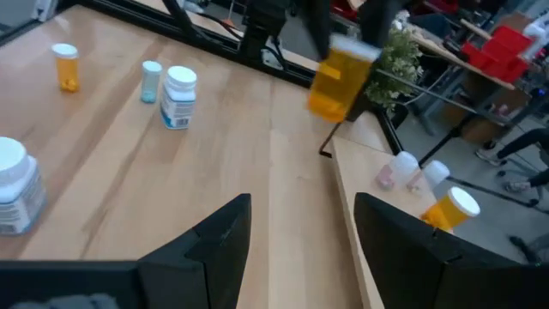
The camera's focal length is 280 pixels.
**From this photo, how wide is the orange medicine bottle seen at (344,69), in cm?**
Roughly 4.0 cm.

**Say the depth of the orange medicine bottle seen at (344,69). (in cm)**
22.7 cm from the camera.

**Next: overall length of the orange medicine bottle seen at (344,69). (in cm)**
Somewhere around 6.9 cm.

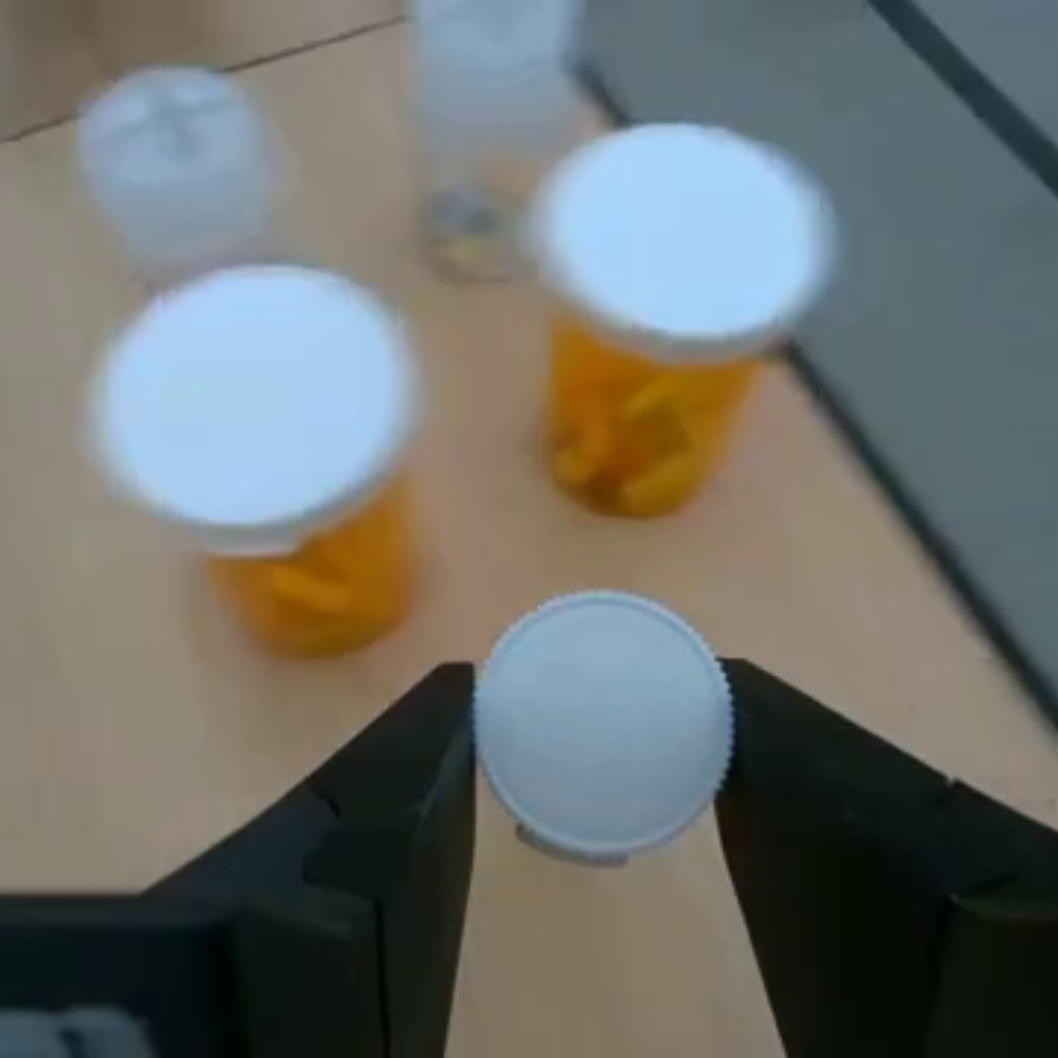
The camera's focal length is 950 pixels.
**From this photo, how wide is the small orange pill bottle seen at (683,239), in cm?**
Roughly 4.0 cm.

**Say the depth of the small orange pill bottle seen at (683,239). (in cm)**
14.7 cm from the camera.

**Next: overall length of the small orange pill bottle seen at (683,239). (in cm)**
Somewhere around 7.0 cm.

